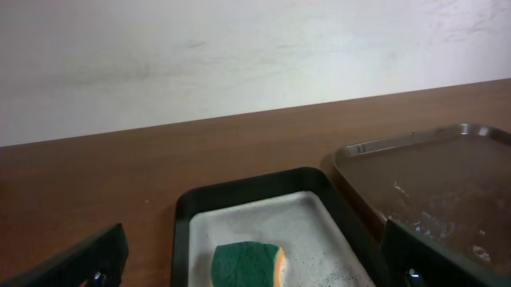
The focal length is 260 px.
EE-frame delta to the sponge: Left: 0.007 m, down: 0.128 m, forward: 0.091 m
